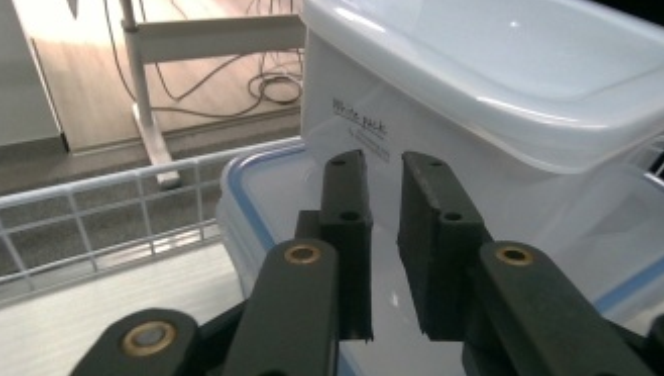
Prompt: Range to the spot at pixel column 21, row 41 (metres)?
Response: About 1.253 m.

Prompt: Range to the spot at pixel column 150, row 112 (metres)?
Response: About 1.621 m.

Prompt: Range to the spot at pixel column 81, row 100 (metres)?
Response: About 1.742 m.

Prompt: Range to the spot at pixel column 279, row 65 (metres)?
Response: About 2.177 m.

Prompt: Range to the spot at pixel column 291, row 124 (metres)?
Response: About 1.862 m.

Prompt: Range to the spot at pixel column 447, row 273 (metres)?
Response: About 0.083 m.

